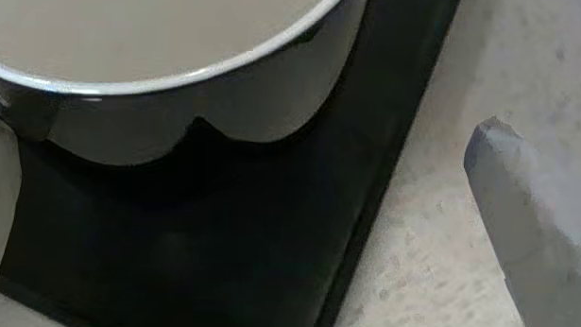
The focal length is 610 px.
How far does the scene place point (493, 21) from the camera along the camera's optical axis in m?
0.224

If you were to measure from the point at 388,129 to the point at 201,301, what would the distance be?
0.077 meters

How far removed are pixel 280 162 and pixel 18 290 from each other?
0.087 m

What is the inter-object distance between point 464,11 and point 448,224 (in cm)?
8.1

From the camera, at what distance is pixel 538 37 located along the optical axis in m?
0.221

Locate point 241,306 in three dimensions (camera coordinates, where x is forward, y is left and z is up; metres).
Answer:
(0.170, 0.014, -0.040)

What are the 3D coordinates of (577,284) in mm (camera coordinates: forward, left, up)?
(93, -40, -18)

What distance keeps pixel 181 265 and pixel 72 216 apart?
0.038m

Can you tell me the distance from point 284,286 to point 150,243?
42 millimetres

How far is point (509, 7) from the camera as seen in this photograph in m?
0.227

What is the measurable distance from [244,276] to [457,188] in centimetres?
7.1

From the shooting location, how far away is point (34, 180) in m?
0.185

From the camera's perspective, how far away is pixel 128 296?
17.0 cm

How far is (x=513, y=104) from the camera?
0.208 m

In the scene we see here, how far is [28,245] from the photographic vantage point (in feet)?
0.575

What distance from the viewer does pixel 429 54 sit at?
0.204m

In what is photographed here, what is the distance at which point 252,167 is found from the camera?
0.189 meters

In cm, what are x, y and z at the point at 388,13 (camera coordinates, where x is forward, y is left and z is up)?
(21.6, -3.2, 5.1)
